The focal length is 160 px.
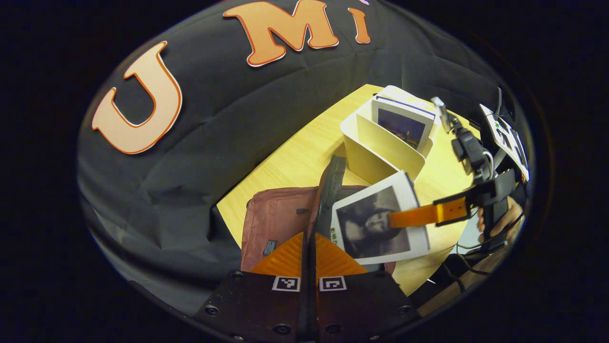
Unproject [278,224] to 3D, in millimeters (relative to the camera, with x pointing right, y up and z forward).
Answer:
(-68, -150, 380)

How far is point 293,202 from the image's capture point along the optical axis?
409mm

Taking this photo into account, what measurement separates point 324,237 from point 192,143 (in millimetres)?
421

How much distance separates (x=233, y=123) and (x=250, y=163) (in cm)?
22.4

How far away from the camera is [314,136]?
643mm

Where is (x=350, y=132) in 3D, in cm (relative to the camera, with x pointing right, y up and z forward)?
(13.7, 14.1, 41.4)

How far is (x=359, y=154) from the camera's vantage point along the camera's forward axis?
1.266ft

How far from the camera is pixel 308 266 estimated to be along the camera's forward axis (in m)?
0.09

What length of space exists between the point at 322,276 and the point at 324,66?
68.2cm

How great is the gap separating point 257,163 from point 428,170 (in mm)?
671

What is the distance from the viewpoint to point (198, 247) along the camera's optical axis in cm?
39.2

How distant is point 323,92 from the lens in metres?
0.59

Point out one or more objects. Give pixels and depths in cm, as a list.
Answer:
- maroon fabric schoolbag [276, 219]: 38.8 cm
- pale wooden table [295, 157]: 61.1 cm

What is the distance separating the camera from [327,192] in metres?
0.17

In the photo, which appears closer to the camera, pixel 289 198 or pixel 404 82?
pixel 289 198

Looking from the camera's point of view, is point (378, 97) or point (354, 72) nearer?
point (378, 97)

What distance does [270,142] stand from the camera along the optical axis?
58.6cm

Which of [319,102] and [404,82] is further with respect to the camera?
[404,82]
